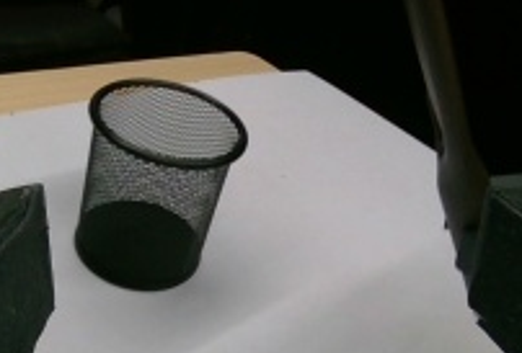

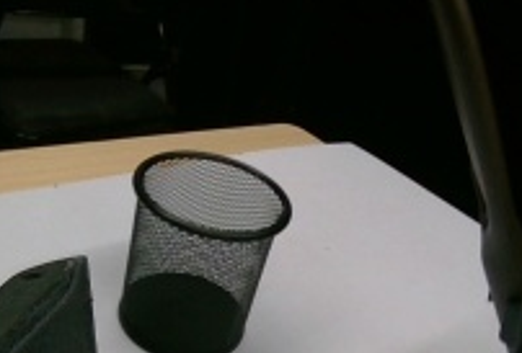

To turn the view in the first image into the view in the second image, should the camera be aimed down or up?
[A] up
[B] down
A
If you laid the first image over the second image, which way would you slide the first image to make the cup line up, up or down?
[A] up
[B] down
B
